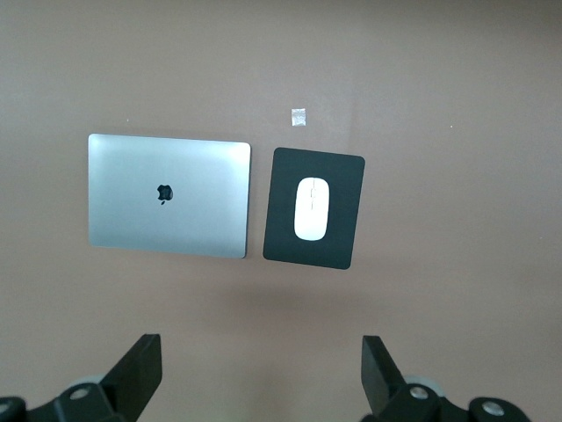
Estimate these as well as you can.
### If the picture were mirrored horizontally, on which side of the white mouse would the silver laptop show up, left or right?
Right

### If the silver laptop is towed to the right on screen, is it being pulled toward the white mouse?
Yes

### If a slot were just wide enough for the white mouse to pass through, could the silver laptop pass through it too?
No

### If claim one is that the white mouse is narrower than the silver laptop and claim two is that the white mouse is wider than the silver laptop, which is mistaken, claim one or claim two?
Claim two

